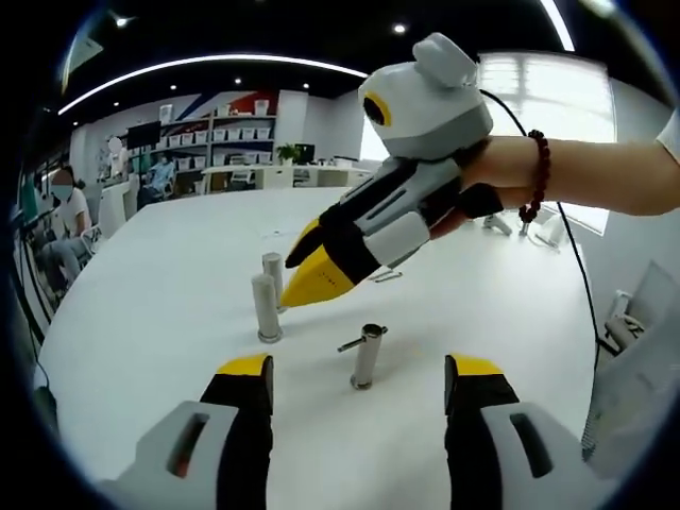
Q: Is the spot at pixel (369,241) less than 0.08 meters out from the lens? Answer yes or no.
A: No.
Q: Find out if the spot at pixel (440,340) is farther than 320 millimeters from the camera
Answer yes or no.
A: No.
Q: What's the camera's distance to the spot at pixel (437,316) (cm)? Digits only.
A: 25.9
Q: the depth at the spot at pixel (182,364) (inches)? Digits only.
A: 5.5
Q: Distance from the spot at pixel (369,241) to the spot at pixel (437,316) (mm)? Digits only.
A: 183
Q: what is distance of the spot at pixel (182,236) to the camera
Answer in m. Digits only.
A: 0.386
